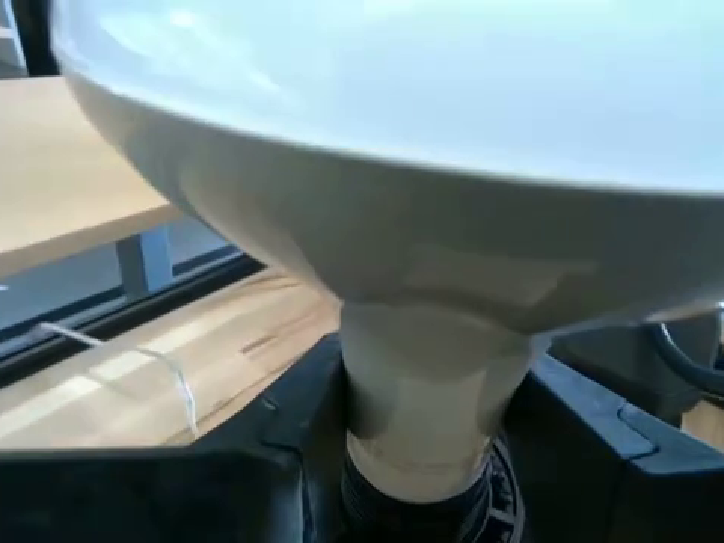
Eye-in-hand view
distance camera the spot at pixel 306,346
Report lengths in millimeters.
In this image, the depth of the spot at pixel 306,346 is roughly 464 mm.

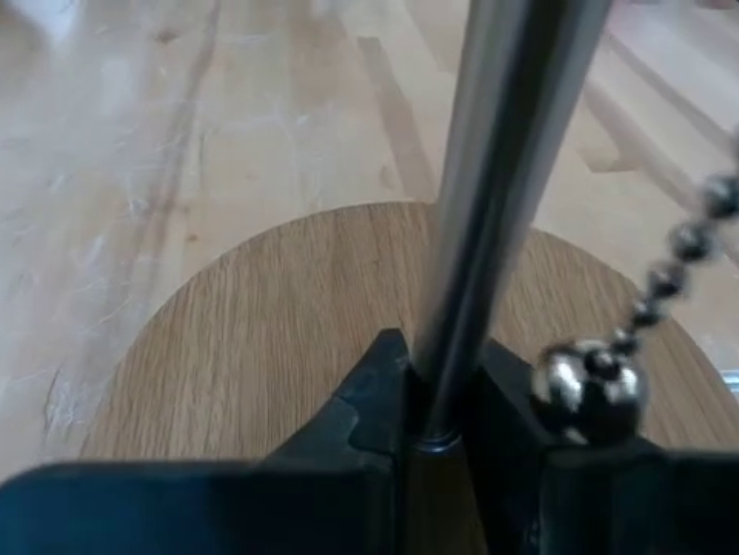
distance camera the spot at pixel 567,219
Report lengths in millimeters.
In this image, the depth of the spot at pixel 567,219 is roughly 203 mm.

